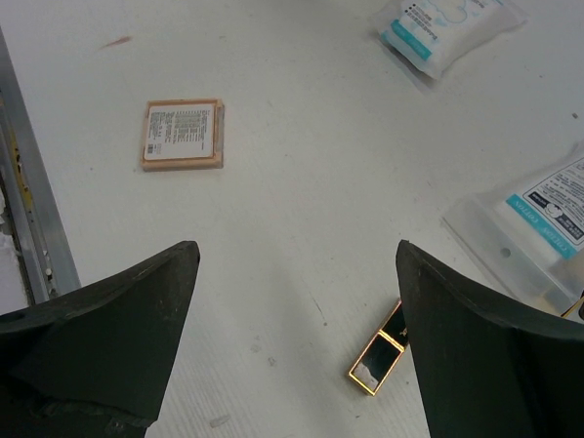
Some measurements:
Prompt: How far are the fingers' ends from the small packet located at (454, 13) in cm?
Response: 34.7 cm

